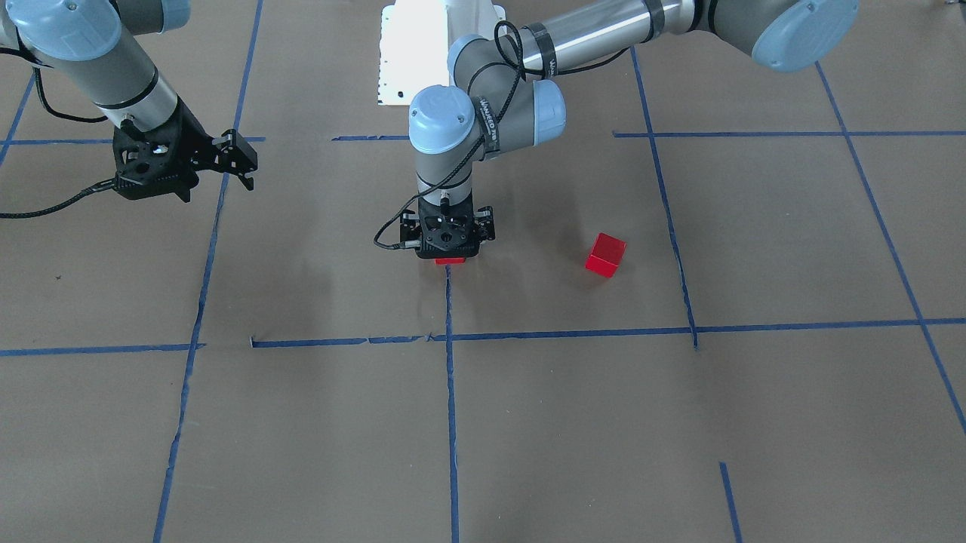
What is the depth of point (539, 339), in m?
0.840
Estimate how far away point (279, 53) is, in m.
1.067
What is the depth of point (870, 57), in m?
1.133
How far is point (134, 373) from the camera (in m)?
0.789
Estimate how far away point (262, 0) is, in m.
1.125
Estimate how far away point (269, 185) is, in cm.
93.4
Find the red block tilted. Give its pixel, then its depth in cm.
(604, 259), 84.9 cm
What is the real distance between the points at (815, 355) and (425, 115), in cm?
73.1
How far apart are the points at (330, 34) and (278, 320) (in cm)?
63.0
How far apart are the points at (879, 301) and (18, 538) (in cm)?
135.1
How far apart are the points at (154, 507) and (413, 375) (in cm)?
39.4
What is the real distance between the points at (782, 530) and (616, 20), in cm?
75.9
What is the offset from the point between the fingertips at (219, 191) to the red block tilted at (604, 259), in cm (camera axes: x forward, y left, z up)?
9.5, -57.9, -9.4
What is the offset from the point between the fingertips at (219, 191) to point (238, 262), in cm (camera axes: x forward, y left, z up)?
12.3, 3.2, -9.8
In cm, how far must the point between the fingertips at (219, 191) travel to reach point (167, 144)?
17.0
